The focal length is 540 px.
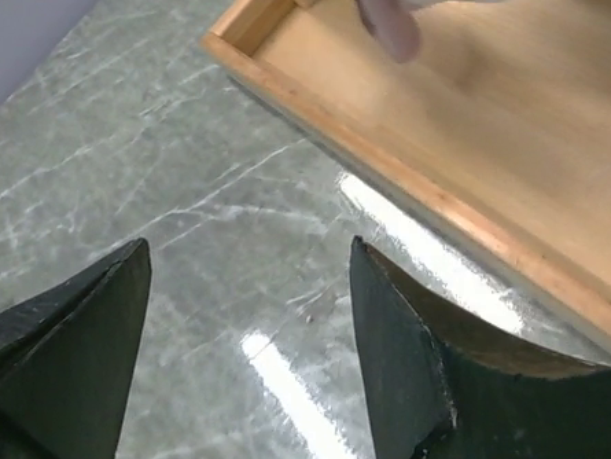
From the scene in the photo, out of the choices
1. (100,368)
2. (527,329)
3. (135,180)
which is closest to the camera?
(100,368)

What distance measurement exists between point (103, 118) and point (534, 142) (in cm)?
43.9

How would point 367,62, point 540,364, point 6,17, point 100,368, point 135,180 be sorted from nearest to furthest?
point 540,364 < point 100,368 < point 367,62 < point 135,180 < point 6,17

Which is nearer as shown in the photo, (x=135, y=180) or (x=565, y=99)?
(x=565, y=99)

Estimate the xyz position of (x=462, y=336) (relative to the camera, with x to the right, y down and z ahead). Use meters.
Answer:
(0.024, 0.016, 0.086)

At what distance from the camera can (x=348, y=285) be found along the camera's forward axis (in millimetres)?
414

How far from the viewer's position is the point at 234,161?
1.617ft

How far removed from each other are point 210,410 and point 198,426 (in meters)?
0.016

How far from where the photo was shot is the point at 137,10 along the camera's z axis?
2.044ft

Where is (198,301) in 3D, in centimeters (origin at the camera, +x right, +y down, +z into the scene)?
(-9.2, 6.1, 46.1)

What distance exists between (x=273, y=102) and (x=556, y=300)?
0.265 meters

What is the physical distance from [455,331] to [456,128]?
1.159 feet

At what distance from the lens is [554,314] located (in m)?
0.355

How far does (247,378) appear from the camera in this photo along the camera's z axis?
1.387 ft

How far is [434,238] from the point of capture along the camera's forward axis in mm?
401

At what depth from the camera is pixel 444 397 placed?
0.236ft

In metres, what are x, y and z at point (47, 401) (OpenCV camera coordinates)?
(-0.040, 0.027, 0.082)

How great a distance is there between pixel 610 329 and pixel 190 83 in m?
0.427

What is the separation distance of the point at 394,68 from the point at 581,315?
24.5 centimetres

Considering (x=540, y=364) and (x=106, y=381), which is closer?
(x=540, y=364)

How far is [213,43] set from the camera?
478 mm

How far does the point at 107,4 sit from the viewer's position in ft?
2.138
